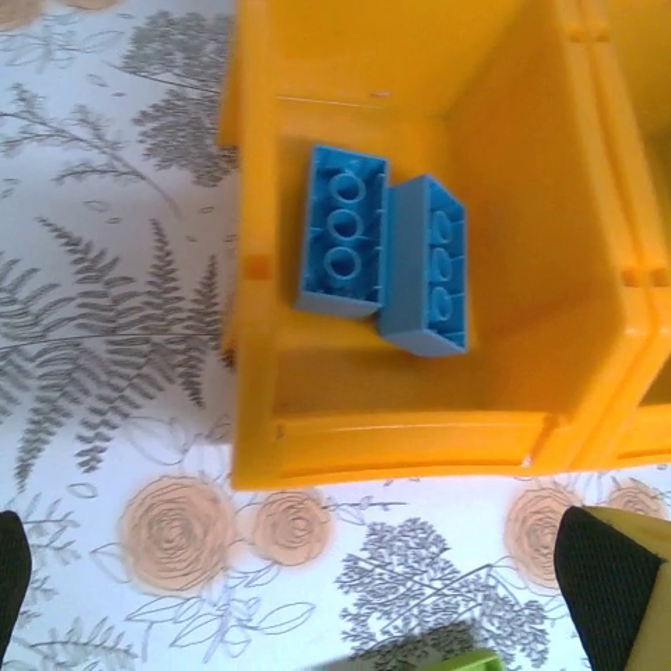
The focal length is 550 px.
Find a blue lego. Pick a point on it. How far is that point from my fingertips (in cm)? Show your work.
Where the fingertips would meet: at (290, 535), depth ~ 9.4 cm
Blue lego: at (345, 264), depth ~ 21.0 cm
Forward = object depth - fingertip depth = 21.0 - 9.4 = 11.6 cm
Right of the fingertips ~ 2.4 cm
Down from the fingertips ~ -6.2 cm
Distance = sqrt(forward**2 + right**2 + down**2) = sqrt(11.6**2 + 2.4**2 + (-6.2)**2) = 13.4 cm
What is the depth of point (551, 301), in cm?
18.8
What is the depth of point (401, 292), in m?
0.202
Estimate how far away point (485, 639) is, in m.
0.202
